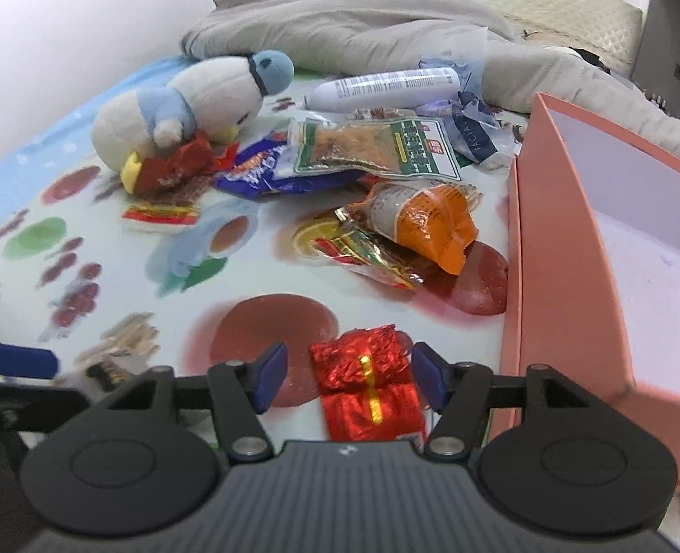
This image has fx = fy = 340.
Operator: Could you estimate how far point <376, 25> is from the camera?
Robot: 0.548 m.
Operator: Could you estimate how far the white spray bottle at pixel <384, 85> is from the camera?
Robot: 0.394 m.
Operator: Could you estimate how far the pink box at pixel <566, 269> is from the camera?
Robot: 0.136 m.
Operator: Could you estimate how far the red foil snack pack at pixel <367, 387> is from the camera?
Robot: 0.180 m.
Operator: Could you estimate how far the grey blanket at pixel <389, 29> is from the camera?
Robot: 0.538 m.
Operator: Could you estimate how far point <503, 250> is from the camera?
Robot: 0.279 m.
